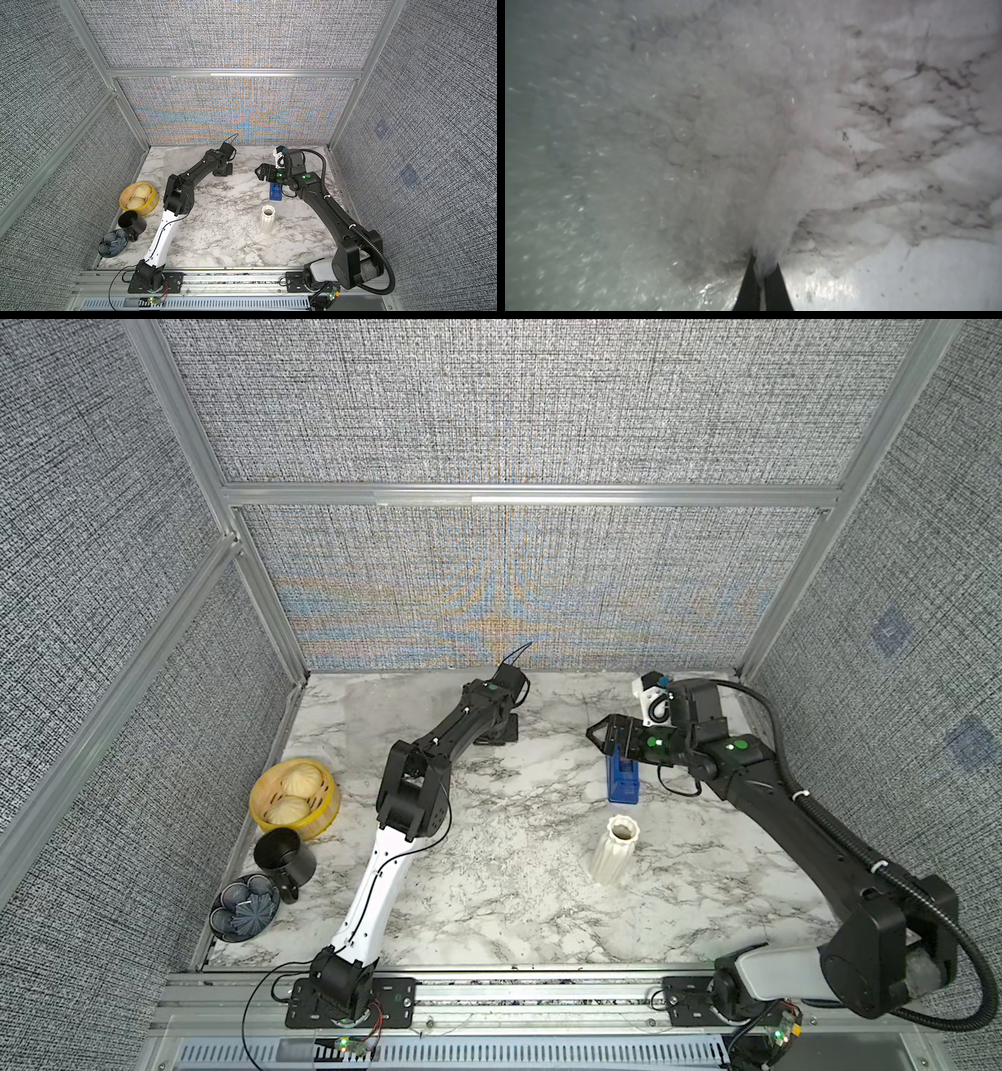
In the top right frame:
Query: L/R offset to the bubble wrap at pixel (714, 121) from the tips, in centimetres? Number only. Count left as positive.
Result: +2.1
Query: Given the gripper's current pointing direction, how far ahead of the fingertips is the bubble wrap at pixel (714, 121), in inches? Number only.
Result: 0.8
